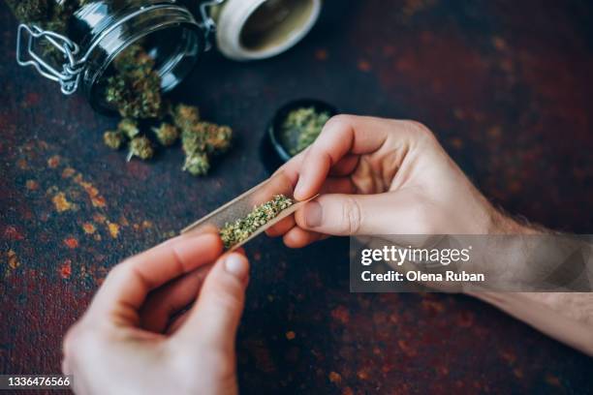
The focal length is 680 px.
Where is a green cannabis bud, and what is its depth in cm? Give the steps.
Position in the image: (135, 85)
Endpoints: (130, 45), (139, 118)
Size in pixels = √((139 - 130)² + (118 - 45)²) = 74 px
Actual size ≈ 4.5 cm
Distance = focal length · actual size / size in pixels = 680 · 4.5 / 74 = 41.4 cm
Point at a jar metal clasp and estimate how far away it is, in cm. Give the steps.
Position in the image: (45, 67)
Endpoints: (18, 30), (79, 80)
Size in pixels = √((79 - 18)² + (80 - 30)²) = 79 px
Actual size ≈ 4.5 cm
Distance = focal length · actual size / size in pixels = 680 · 4.5 / 79 = 38.7 cm
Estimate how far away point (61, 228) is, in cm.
41.0
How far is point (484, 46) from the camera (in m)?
0.543
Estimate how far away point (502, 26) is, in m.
0.554
